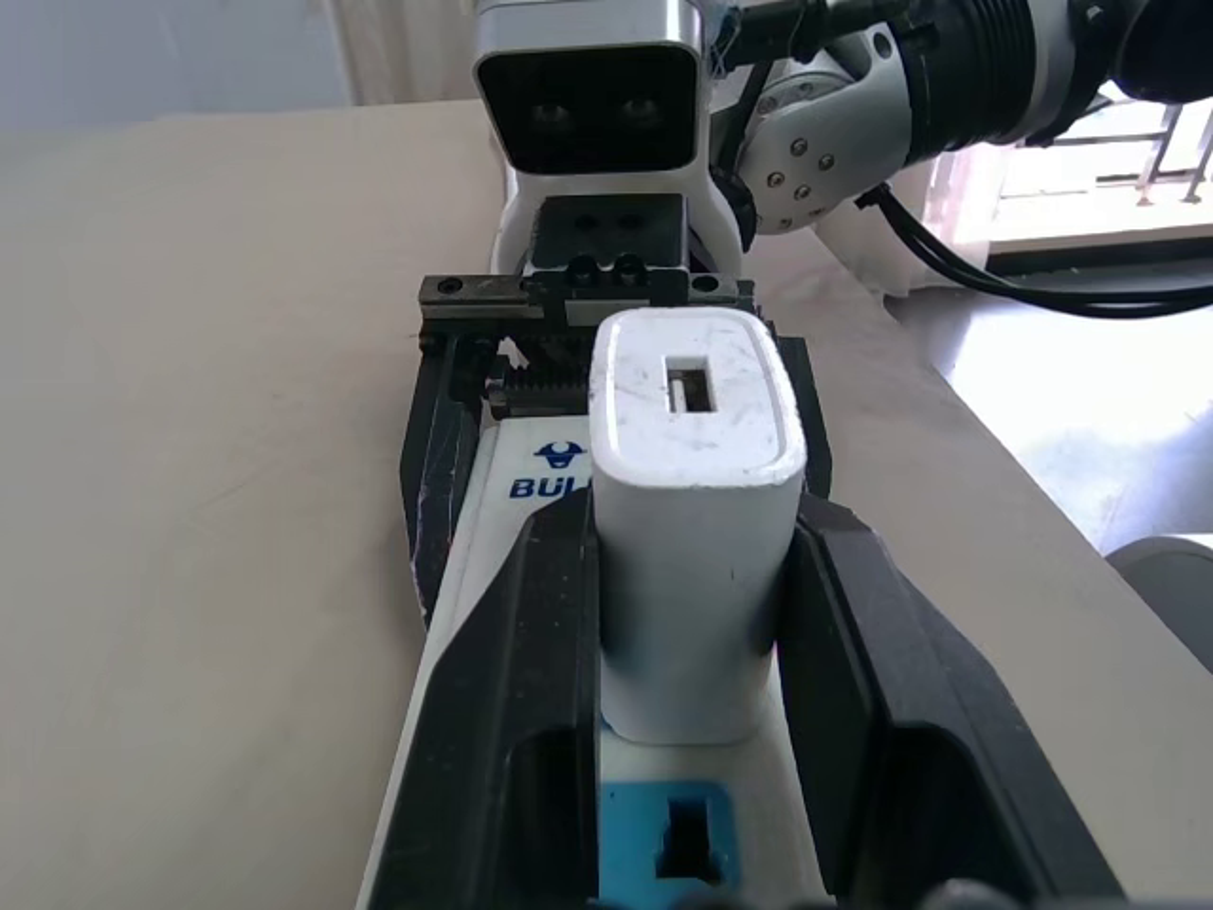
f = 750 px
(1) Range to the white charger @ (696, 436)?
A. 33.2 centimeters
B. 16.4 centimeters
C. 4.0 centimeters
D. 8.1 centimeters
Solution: D
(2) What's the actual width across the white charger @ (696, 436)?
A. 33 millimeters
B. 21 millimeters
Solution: B
